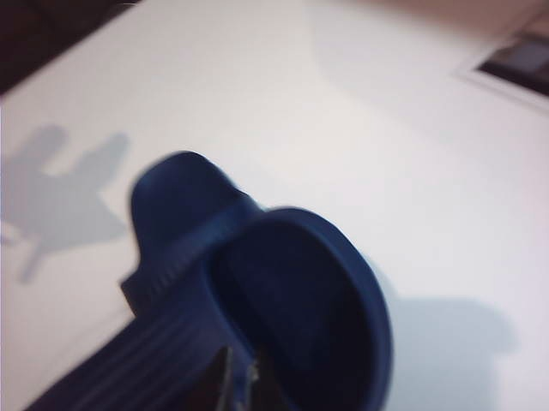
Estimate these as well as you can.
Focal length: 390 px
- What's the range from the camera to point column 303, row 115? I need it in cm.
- It's roughly 38.5 cm from the lens.
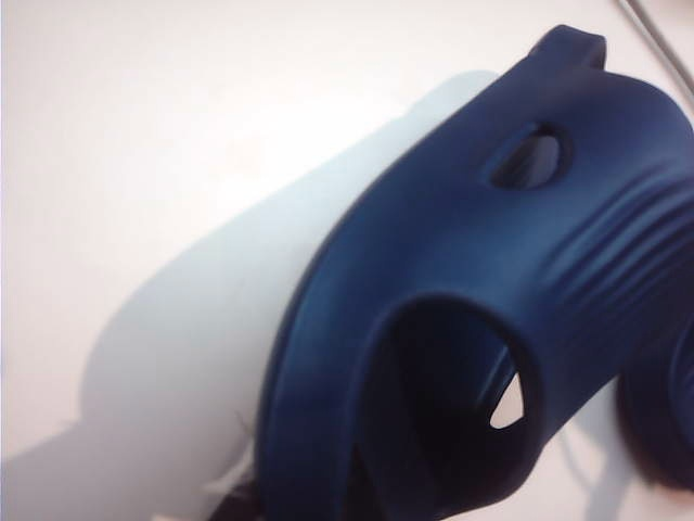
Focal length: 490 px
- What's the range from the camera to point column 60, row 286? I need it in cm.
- It's roughly 18.4 cm from the lens.
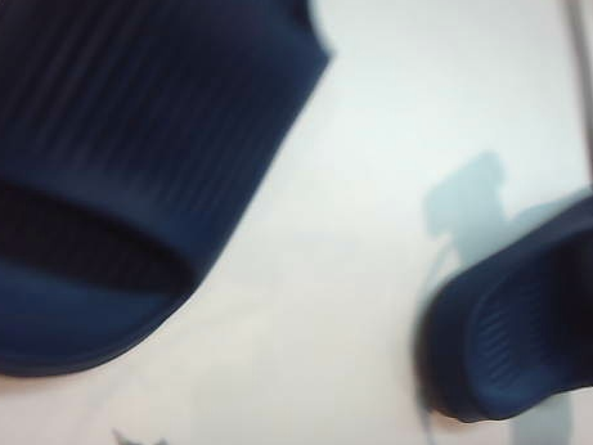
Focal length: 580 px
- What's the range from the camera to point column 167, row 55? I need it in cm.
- It's roughly 17.6 cm from the lens.
